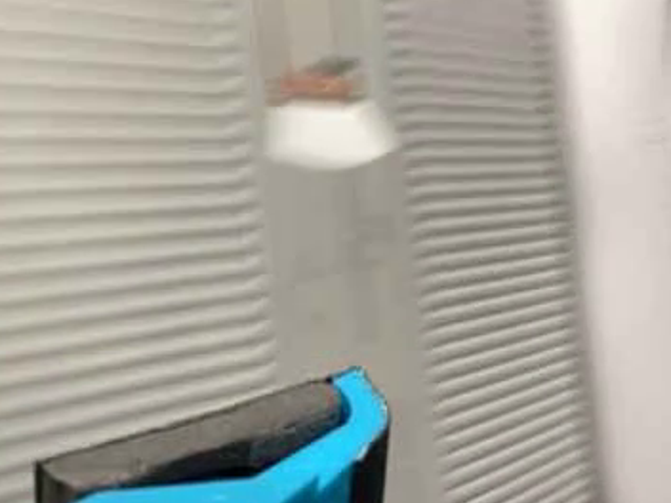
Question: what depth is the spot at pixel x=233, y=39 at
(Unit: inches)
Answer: 10.3 in

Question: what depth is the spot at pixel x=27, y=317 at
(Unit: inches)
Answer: 8.4 in

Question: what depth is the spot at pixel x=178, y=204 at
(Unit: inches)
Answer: 9.6 in

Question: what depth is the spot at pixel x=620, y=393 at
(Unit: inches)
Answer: 15.8 in

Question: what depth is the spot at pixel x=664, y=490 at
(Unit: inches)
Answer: 15.4 in

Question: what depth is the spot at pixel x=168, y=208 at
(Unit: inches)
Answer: 9.5 in

